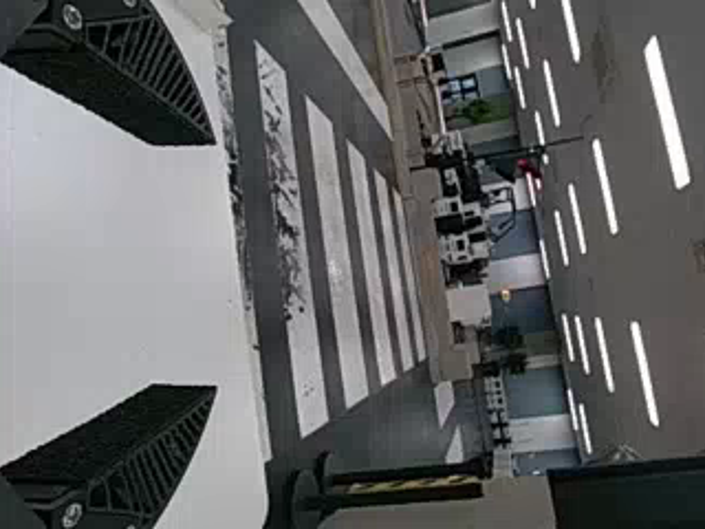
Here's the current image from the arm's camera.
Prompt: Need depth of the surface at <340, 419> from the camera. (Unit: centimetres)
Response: About 308.4 centimetres from the camera.

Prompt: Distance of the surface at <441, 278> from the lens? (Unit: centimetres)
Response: It's about 784.1 centimetres away.

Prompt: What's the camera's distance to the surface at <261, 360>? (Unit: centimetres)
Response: The camera is 226.0 centimetres from the surface at <261, 360>.

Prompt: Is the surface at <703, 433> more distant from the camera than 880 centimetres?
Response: No.

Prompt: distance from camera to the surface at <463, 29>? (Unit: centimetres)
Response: Estimated at 1492.6 centimetres.

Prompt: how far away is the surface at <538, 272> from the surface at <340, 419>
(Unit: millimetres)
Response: They're about 13215 millimetres apart.

